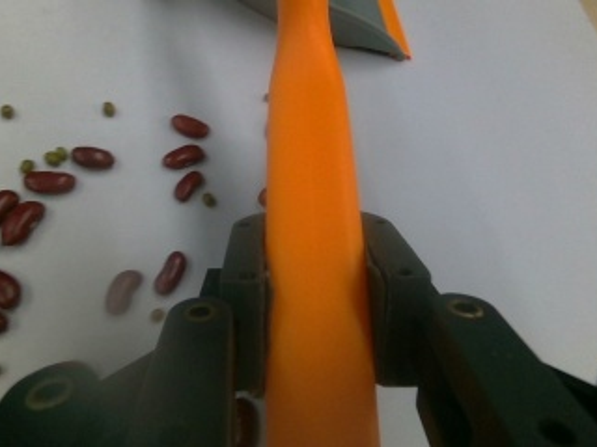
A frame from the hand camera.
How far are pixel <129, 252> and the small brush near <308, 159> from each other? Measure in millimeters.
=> 87
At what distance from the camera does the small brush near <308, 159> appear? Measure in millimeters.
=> 80
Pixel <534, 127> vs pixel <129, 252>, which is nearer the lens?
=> pixel <129, 252>
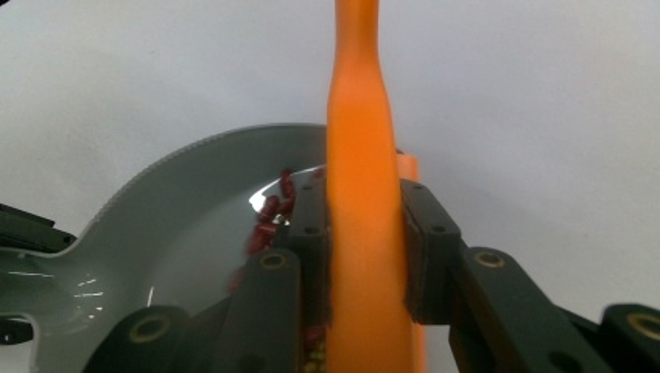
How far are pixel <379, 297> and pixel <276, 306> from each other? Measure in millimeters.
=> 33
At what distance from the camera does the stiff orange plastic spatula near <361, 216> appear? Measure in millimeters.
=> 91
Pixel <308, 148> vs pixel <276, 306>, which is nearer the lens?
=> pixel <276, 306>
